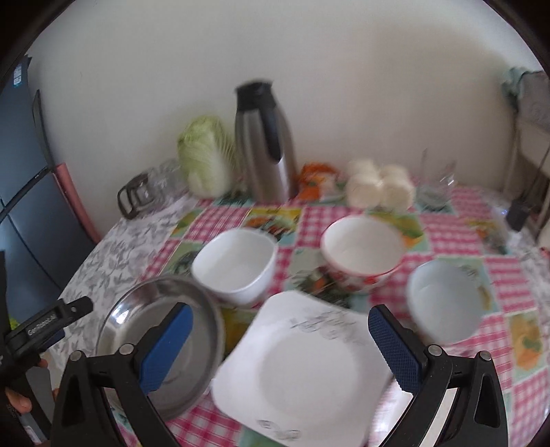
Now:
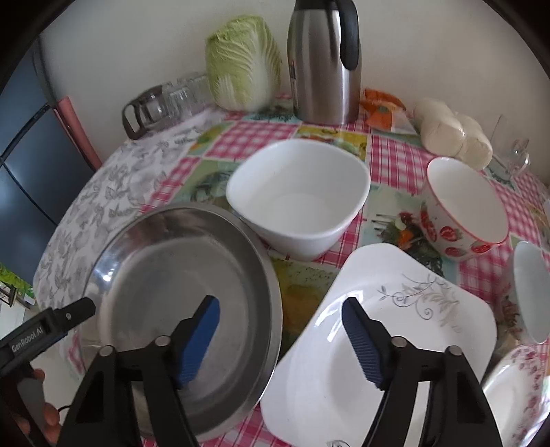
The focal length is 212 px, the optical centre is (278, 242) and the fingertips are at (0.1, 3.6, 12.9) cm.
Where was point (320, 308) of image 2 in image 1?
[248, 334]
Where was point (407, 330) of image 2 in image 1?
[316, 347]
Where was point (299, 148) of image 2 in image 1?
[236, 235]
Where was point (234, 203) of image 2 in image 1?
[197, 276]
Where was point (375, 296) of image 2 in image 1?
[286, 326]
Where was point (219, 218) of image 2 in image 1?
[190, 284]
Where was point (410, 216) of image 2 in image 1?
[325, 268]
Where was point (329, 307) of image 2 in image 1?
[253, 333]
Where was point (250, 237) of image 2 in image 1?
[209, 295]
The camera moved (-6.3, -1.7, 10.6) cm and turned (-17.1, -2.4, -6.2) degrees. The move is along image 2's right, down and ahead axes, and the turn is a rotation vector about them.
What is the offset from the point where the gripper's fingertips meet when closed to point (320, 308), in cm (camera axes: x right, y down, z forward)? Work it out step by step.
In image 1: (248, 334)
Lens distortion: too large to triangulate
Depth ≈ 14.1 cm
Right of the camera ≈ 2.9 cm
Down from the camera ≈ 4.6 cm
From the fingertips = (right, down, depth) - fingertips = (2.9, 4.6, 14.1) - (0.1, 3.6, 12.9) = (2.8, 1.0, 1.2) cm
If I closed now, would that point be between the fingertips? maybe
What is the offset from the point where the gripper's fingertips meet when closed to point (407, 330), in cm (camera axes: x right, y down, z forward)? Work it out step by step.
In image 1: (316, 347)
Lens distortion: too large to triangulate
Depth ≈ 14.0 cm
Right of the camera ≈ 10.6 cm
Down from the camera ≈ 7.3 cm
From the fingertips = (right, down, depth) - fingertips = (10.6, 7.3, 14.0) - (0.1, 3.6, 12.9) = (10.5, 3.7, 1.1) cm
If I closed now, would that point be between the fingertips? no
